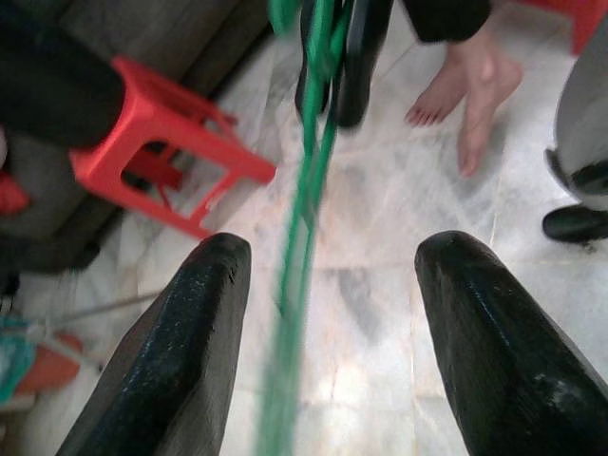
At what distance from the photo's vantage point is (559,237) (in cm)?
72.8

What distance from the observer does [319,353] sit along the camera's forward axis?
944mm

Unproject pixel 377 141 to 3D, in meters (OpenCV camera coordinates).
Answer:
(0.183, -0.233, 1.016)

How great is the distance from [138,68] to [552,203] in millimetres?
1052

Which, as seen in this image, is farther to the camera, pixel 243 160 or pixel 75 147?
pixel 243 160

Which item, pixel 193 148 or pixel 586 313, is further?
pixel 193 148

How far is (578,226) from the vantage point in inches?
27.54

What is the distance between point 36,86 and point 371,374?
0.965 metres

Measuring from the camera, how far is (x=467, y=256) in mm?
79

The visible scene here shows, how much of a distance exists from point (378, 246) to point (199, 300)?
0.892 metres

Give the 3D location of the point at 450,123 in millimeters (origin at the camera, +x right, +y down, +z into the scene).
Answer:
(343, -256, 924)

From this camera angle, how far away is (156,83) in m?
1.086

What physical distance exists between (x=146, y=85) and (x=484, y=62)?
31.17 inches

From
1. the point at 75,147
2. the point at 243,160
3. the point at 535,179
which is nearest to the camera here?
the point at 535,179

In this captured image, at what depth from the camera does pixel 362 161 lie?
1024mm

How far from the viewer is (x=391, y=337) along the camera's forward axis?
86.2 centimetres

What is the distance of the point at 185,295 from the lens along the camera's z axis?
6.6cm

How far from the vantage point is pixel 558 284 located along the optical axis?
71.4cm

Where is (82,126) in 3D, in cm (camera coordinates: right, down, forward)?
(-51.8, -23.5, 87.3)

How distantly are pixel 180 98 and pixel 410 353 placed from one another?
96.5 centimetres

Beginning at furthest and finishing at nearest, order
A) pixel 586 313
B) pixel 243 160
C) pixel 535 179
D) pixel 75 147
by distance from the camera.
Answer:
pixel 243 160 → pixel 75 147 → pixel 535 179 → pixel 586 313

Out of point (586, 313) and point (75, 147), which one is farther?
point (75, 147)

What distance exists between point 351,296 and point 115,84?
29.55 inches
